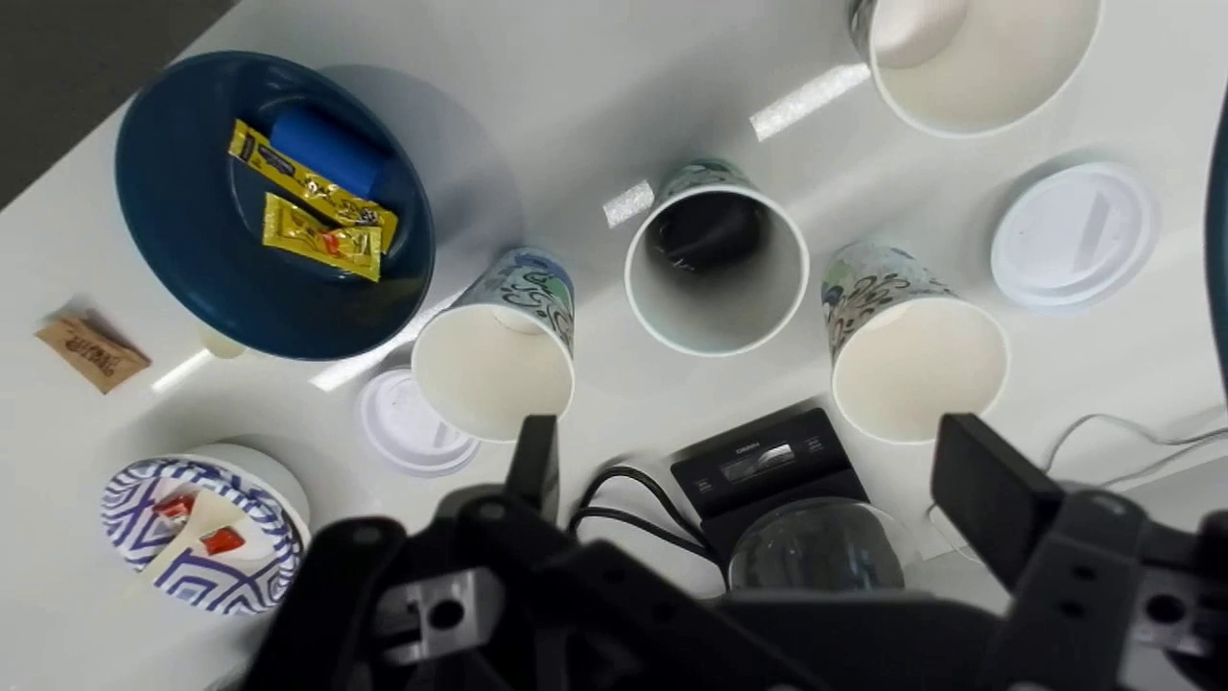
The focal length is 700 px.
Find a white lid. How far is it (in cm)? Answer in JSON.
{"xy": [1080, 224], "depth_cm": 42.3}
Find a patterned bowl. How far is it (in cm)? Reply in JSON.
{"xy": [236, 582], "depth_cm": 53.7}
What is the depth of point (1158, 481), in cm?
51.3
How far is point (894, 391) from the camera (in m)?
0.389
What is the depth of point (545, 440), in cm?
14.2
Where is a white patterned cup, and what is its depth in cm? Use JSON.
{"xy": [492, 348], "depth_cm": 41.8}
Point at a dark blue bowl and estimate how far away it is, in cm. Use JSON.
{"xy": [300, 310], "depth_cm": 45.1}
